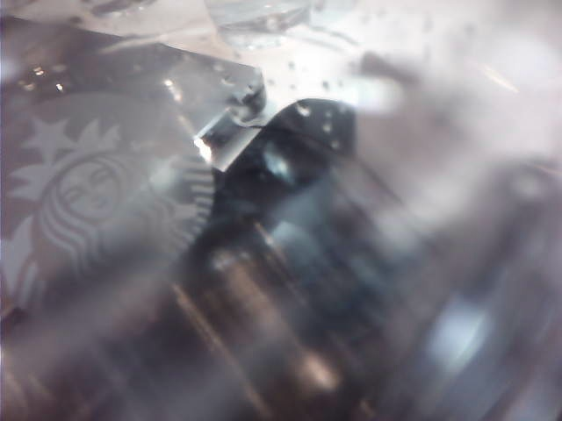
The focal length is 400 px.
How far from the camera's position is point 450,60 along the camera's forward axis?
0.212 metres

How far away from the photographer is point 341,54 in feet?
0.772

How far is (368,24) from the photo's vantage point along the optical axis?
254mm

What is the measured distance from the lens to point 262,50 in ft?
0.832

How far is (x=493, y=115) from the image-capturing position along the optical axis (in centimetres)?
17.6

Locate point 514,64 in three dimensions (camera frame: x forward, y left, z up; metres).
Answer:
(0.199, -0.113, 0.072)

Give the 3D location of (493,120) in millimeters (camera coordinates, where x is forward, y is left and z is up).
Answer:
(173, -89, 38)

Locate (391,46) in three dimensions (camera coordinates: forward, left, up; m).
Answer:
(0.232, -0.061, 0.094)

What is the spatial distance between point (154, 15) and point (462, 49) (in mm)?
236

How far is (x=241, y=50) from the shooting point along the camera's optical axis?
25.9 centimetres

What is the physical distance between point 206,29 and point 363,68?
13.1 centimetres

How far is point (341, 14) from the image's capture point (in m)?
0.269

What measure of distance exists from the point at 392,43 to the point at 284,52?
0.214 feet

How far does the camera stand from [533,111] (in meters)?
0.173

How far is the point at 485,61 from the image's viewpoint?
8.07 inches

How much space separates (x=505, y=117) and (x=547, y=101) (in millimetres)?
23
